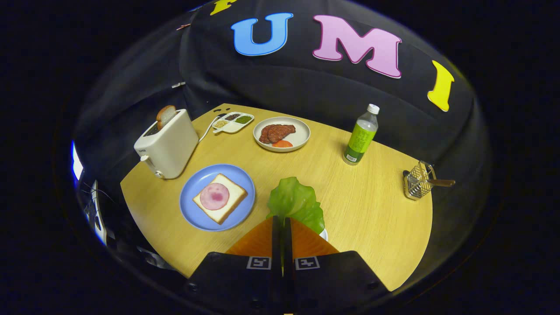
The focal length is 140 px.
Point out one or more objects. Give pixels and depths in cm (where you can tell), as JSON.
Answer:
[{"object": "plate", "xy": [192, 216], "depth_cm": 27.2}, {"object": "ham-topped bread", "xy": [220, 197], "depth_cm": 30.4}, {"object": "greens", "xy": [295, 202]}]

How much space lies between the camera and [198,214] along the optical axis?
11.05 inches

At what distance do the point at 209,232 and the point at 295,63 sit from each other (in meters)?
0.729

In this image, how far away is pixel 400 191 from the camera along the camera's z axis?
1.119 feet

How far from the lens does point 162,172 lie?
31.5cm

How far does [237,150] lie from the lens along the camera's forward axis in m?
0.459

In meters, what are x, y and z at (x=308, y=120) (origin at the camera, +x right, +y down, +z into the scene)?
(0.111, -0.223, 0.618)

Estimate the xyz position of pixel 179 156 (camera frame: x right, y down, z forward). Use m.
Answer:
(-0.327, -0.023, 0.359)

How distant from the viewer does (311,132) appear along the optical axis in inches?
21.40

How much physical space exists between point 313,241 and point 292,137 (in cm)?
44.8

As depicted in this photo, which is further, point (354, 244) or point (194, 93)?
point (194, 93)

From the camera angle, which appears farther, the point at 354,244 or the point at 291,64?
the point at 291,64

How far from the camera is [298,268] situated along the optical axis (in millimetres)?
57

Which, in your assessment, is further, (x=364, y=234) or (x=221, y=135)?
(x=221, y=135)

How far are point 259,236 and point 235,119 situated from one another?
1.963ft

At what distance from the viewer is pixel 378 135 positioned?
56.9 cm

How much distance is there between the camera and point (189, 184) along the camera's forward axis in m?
0.323

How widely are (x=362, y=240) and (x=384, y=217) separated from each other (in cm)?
10.0
